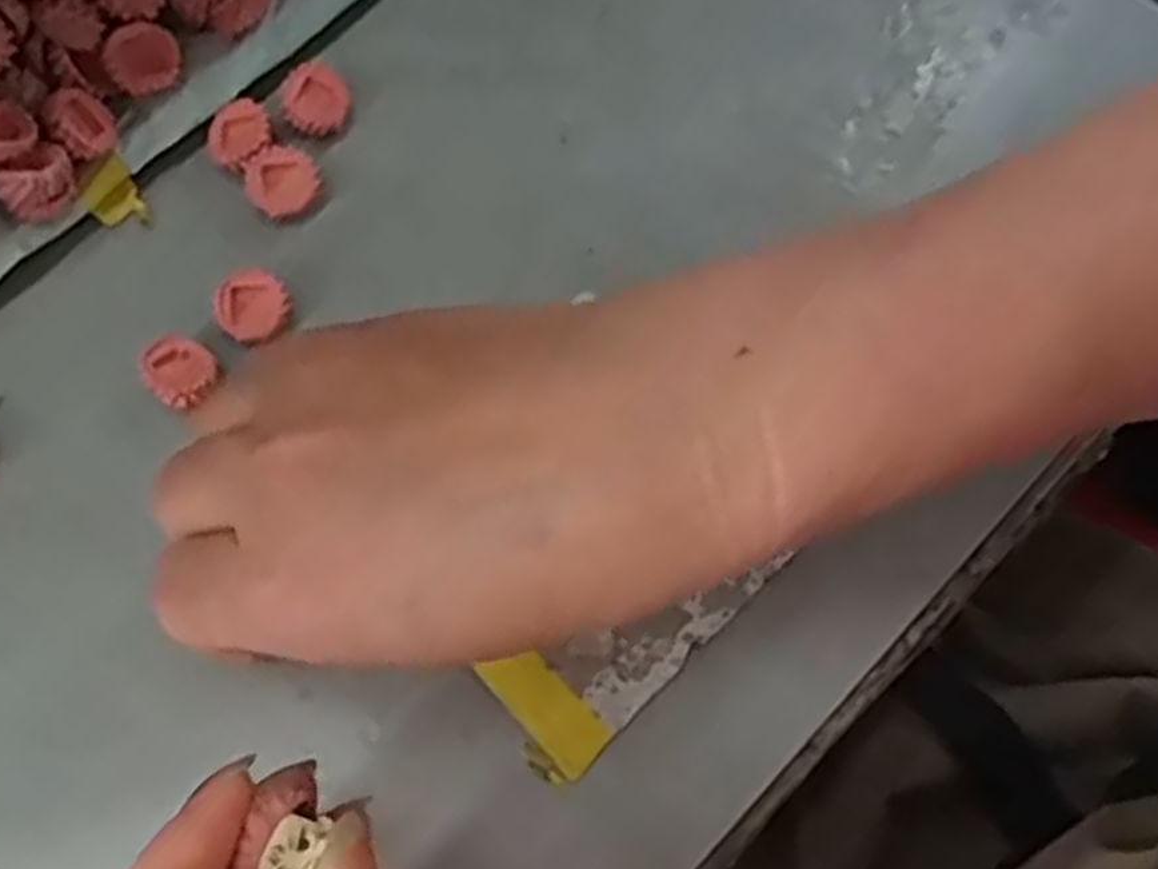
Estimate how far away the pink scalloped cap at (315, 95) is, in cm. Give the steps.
Opposite edges: (316, 60), (316, 139)
Real span ≈ 2.3 cm
Span in the image = 139 - 60 = 79 px
Focal length ≈ 1050 px
Depth = focal length · real span / span in the image = 1050 · 2.3 / 79 = 30.6 cm
